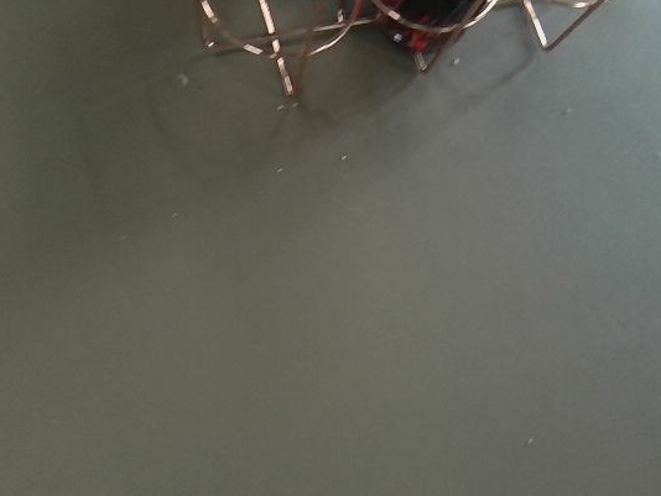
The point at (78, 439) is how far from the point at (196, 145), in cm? around 17.7 cm
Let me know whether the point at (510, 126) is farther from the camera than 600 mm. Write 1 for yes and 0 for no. 0
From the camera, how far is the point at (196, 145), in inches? around 13.5 in
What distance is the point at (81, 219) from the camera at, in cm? around 32.3 cm
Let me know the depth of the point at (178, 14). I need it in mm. around 354 mm
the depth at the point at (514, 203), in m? around 0.369 m
